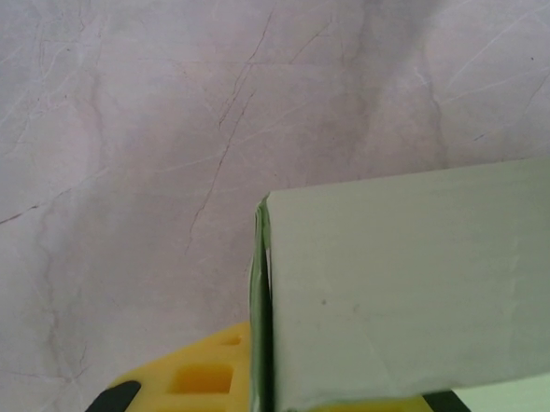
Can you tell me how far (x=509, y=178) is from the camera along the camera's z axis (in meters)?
0.065

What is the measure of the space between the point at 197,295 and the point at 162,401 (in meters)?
0.092

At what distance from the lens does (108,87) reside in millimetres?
153

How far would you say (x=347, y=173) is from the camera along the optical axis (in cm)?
15.3

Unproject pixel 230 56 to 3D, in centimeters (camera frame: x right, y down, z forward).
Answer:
(-1.9, -6.4, 15.6)

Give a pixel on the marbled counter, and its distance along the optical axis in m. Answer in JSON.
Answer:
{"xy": [119, 118], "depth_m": 0.152}

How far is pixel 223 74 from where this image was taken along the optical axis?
0.155m

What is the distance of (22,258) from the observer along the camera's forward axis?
0.479 ft

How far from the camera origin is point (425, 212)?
61 mm

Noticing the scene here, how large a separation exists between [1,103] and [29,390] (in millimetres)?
117

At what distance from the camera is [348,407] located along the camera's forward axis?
0.056m

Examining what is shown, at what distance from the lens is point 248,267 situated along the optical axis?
0.149 metres

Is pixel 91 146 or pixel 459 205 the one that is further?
pixel 91 146

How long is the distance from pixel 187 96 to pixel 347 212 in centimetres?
11.4

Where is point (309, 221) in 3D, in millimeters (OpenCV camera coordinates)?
(6, 3, 61)

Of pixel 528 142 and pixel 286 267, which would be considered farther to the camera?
pixel 528 142

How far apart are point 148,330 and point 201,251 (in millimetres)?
38
